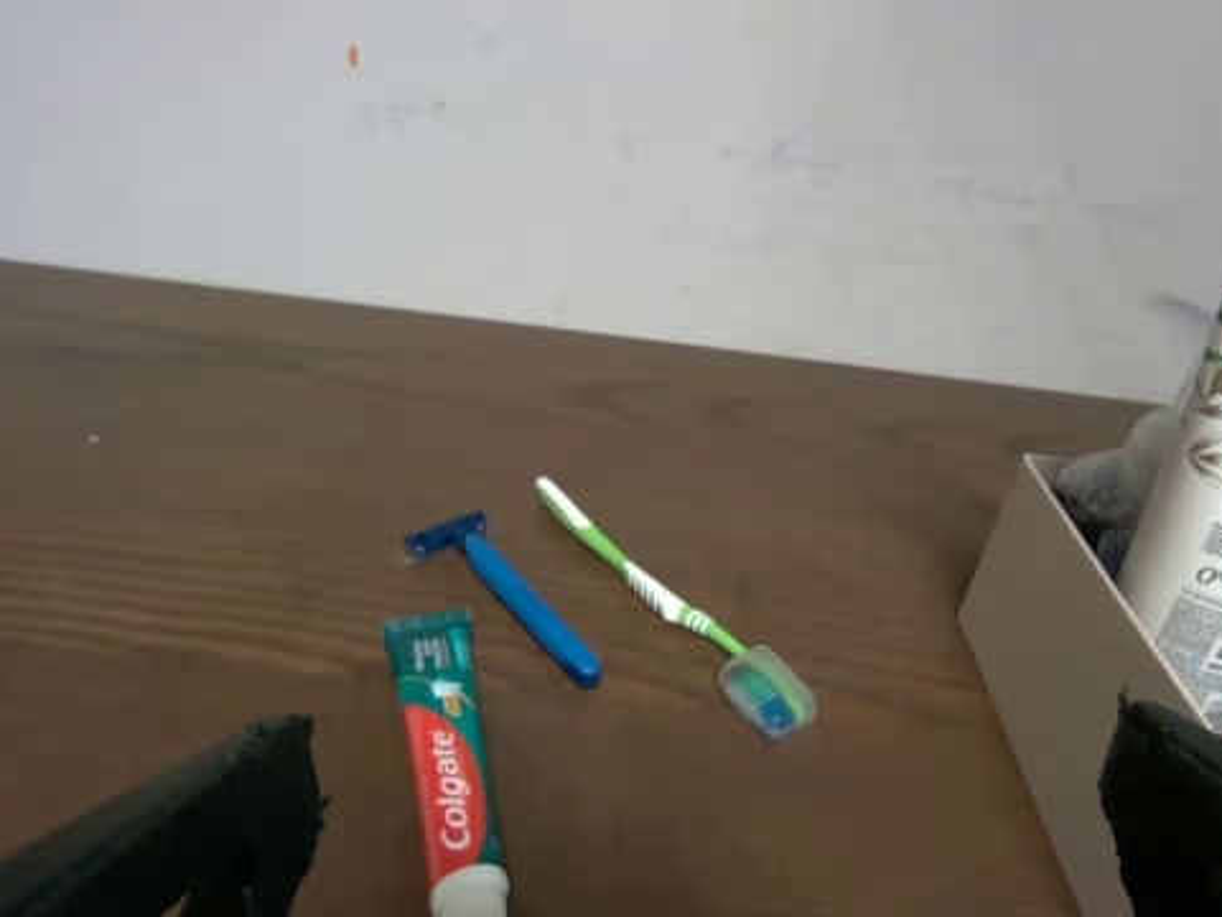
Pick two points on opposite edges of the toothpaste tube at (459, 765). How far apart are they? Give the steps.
True size ~ 2.2 cm
Opposite edges: (417, 772), (487, 761)
Apparent size = sqrt((487 - 417)**2 + (772 - 761)**2) = 71 px
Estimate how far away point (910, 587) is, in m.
0.410
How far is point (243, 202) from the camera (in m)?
0.564
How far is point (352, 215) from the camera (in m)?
0.570
